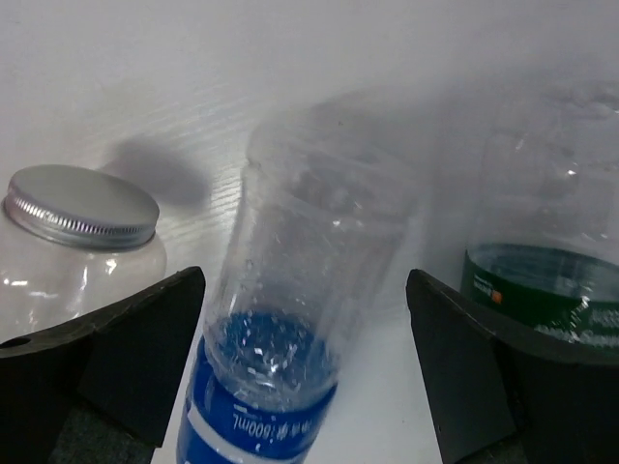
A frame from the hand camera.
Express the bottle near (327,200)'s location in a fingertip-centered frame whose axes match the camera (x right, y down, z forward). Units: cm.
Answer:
(1.0, -3.3, 3.2)
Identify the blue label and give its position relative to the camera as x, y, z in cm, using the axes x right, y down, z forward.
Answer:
(-3.5, 7.6, 14.2)
